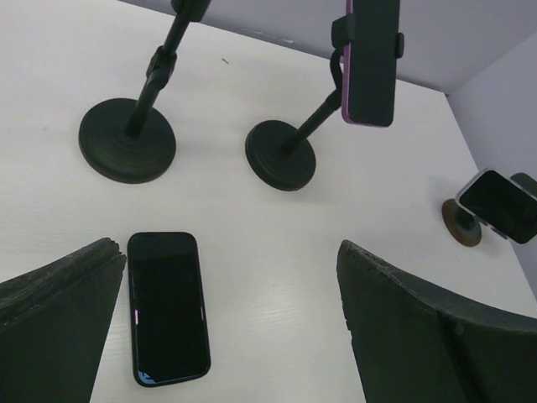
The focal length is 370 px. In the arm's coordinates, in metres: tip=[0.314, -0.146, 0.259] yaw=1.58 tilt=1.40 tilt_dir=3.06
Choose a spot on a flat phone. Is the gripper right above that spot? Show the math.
Flat phone: pixel (169, 308)
Where the gripper would land: (129, 331)
Offset right in the image: about 0.035 m
Offset up in the image: about 0.025 m
Image right, in the arm's axes = (cos(yaw), sin(yaw)) = (cos(1.58), sin(1.58)) = (-0.009, 1.000)
Image up, in the arm's axes = (-sin(yaw), cos(yaw)) = (-1.000, -0.009)
Move = offset right * image right + offset up * image up = 0.035 * (-0.009, 1.000) + 0.025 * (-1.000, -0.009) = (-0.025, 0.035) m
Target = tip + move = (0.314, -0.146) + (-0.025, 0.035) = (0.289, -0.111) m
Length of the move = sqrt((-0.025)^2 + 0.035^2) = 0.043 m
Lined up (within 0.02 m)? 0.043 >= 0.02, so no
